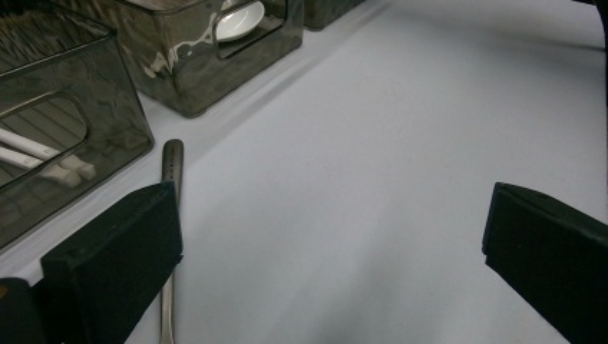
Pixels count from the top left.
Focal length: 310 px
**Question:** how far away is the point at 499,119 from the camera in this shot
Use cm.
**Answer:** ~25 cm.

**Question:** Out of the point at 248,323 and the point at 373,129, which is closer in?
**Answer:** The point at 248,323.

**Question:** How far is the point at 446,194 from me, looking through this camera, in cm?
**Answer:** ~20 cm.

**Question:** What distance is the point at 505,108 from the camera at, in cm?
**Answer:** ~26 cm.

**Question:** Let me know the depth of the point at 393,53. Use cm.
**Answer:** ~31 cm.

